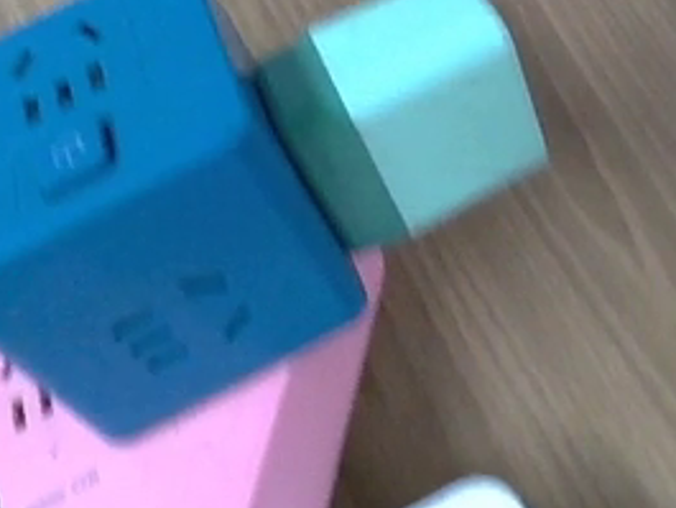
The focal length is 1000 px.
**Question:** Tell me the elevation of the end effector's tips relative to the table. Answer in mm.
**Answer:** The drop is 141 mm.

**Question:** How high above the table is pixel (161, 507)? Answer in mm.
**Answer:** It's 56 mm up.

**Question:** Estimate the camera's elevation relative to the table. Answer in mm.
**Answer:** The camera is at 241 mm.

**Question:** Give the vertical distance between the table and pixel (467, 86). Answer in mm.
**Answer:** It's 77 mm up.

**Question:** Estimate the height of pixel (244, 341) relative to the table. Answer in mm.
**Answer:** It's 61 mm up.

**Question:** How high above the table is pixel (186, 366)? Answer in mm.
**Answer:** Its height is 62 mm.

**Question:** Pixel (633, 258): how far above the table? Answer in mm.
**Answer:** Its height is 0 mm.

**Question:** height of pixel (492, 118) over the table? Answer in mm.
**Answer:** Its height is 68 mm.

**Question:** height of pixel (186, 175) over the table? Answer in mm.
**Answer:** Its height is 98 mm.

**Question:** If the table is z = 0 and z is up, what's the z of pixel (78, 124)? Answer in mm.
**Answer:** Its height is 93 mm.

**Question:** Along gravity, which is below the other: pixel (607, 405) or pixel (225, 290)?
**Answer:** Pixel (607, 405) is lower.

